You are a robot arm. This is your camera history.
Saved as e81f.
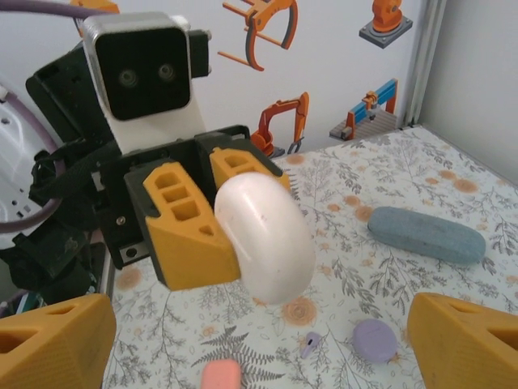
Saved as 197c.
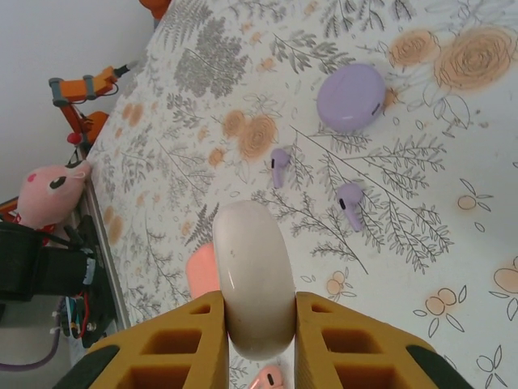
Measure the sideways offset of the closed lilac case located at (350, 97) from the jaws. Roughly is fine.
Right: 62 mm.
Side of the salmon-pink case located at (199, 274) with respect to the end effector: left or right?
Left.
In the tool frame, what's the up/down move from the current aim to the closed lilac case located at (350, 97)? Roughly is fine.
Up: 35 mm.
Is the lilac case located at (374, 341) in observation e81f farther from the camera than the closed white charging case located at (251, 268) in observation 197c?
Yes.
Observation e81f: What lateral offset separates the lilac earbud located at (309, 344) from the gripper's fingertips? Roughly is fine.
Right: 59 mm.
